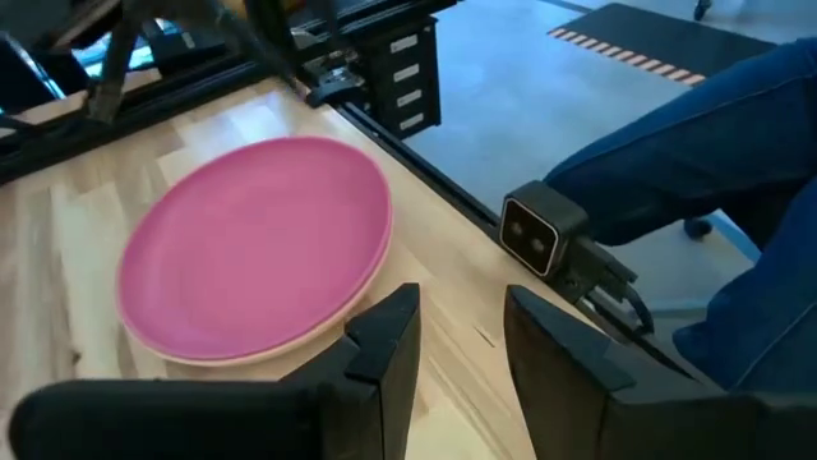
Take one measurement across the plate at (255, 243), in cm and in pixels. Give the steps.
True size ≈ 19.0 cm
Edge pixels: (121, 319), (388, 185)
Apparent size = √((388 − 121)² + (319 − 185)²) = 299 px
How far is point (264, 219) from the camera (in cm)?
34.9
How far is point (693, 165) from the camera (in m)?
0.59
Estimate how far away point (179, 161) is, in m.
0.43
